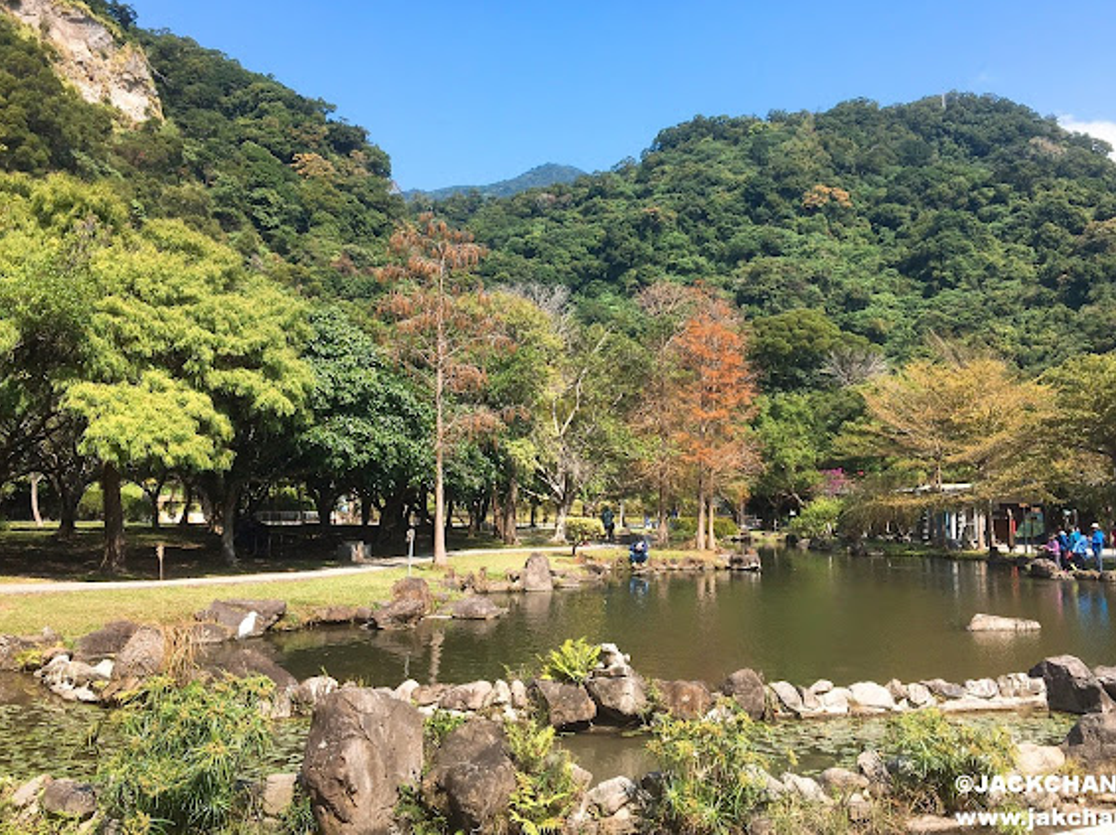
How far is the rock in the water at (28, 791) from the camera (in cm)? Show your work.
Opposite edges: (15, 807), (47, 774)
Physical span ≈ 34.5 cm
Span in the image = √((47 - 15)² + (807 - 774)²) = 46 px
Focal length ≈ 840 px
Distance from the camera = focal length × physical span / span in the image = 840 × 34.5 / 46 = 630.0 cm
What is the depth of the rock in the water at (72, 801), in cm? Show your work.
Opposite edges: (40, 799), (96, 799)
Physical span ≈ 41.0 cm
Span in the image = 96 - 40 = 56 px
Distance from the camera = focal length × physical span / span in the image = 840 × 41.0 / 56 = 615.0 cm
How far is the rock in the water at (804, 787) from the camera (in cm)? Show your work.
Opposite edges: (781, 776), (829, 800)
Physical span ≈ 43.4 cm
Span in the image = √((829 - 781)² + (800 - 776)²) = 54 px
Distance from the camera = focal length × physical span / span in the image = 840 × 43.4 / 54 = 675.1 cm
